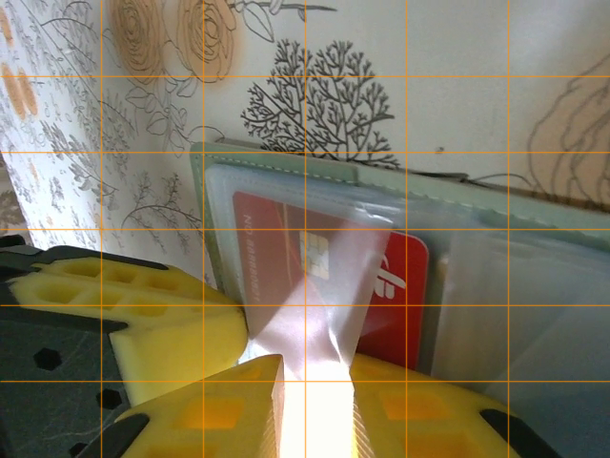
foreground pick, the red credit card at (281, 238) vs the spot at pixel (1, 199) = The red credit card at (281, 238)
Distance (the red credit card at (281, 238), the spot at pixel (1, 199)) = 20.3 inches
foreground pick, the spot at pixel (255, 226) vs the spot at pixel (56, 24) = The spot at pixel (255, 226)
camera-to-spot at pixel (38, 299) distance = 3.8 inches
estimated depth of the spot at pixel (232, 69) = 3.8 inches
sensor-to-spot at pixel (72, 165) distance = 8.9 inches
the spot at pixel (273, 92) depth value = 3.6 inches
